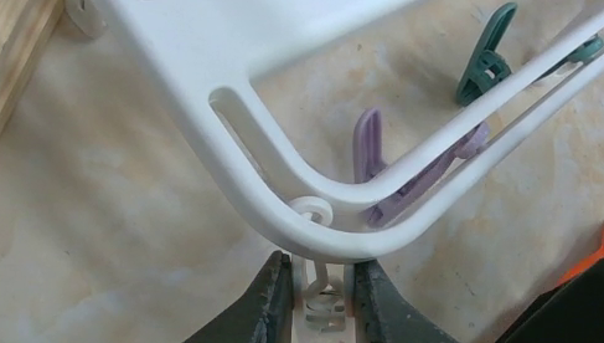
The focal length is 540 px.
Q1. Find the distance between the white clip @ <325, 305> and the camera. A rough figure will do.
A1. 0.14 meters

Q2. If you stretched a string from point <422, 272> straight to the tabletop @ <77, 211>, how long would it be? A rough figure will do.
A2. 0.14 meters

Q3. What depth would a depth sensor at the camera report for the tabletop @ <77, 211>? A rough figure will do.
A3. 0.19 meters

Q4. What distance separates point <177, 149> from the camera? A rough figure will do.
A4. 0.21 meters

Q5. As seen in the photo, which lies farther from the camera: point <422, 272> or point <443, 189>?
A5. point <422, 272>

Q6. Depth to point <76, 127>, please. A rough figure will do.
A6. 0.19 meters

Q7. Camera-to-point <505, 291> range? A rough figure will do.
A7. 0.25 meters

